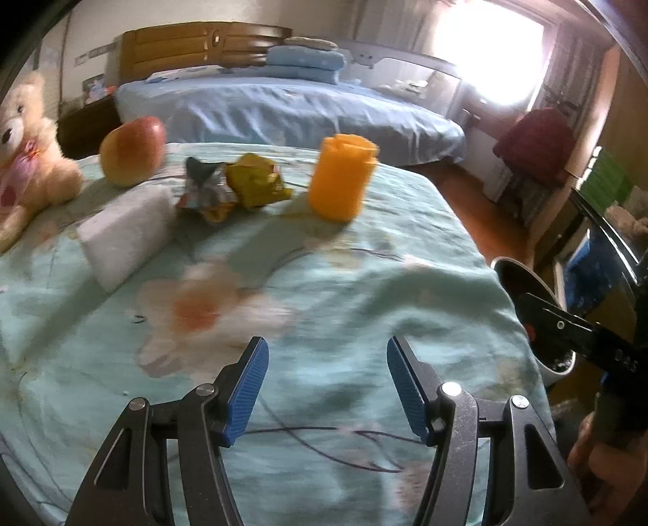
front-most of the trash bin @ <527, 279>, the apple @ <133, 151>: The apple
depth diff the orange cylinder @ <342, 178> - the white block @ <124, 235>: 0.077 meters
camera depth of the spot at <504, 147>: 1.478 meters
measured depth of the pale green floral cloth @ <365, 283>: 0.182 meters
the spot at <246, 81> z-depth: 0.860 meters
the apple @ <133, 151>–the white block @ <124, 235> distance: 0.141 meters
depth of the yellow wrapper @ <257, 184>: 0.191 meters
